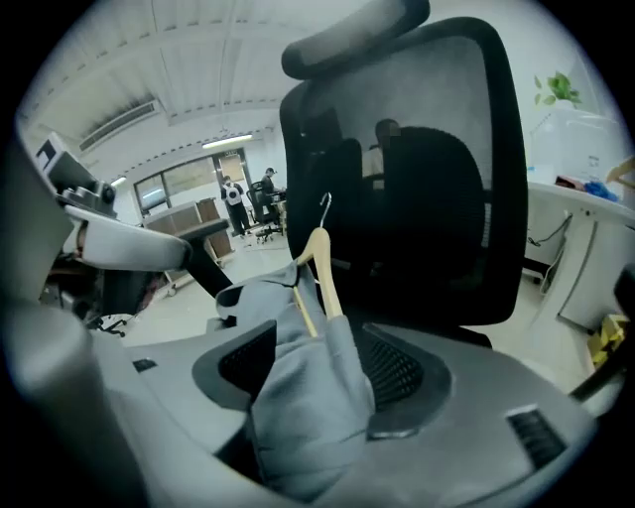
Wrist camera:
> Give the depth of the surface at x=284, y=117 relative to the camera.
30.9 cm
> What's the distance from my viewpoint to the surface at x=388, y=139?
18.3 cm
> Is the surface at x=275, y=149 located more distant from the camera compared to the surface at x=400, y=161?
Yes
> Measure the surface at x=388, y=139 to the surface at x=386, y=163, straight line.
3.8 cm
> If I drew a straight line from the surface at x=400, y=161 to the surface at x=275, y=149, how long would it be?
446.3 cm
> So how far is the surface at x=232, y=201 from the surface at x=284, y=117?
367.4 cm
